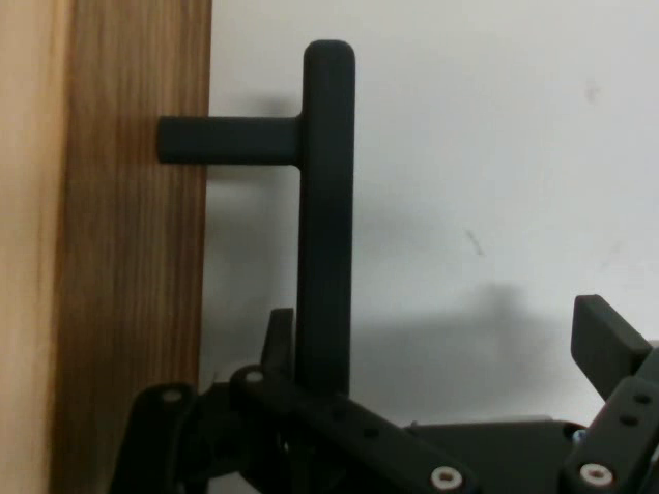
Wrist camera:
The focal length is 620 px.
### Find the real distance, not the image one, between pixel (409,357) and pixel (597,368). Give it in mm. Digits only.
66

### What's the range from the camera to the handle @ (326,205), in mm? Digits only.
162

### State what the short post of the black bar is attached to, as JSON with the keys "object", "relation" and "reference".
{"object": "black bar's short post", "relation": "attached to", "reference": "brown panel"}

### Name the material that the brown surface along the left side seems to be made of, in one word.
Wood

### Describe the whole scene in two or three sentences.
A black bar-shaped handle sticks out from a brown wood-grain panel on the left, in front of a plain whitish surface. Black gripper parts with visible screws reach in from the bottom, and one finger is close to the lower end of the handle. Soft shadows fall across the pale surface.

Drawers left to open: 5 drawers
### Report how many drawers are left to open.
5 drawers

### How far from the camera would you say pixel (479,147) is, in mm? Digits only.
220

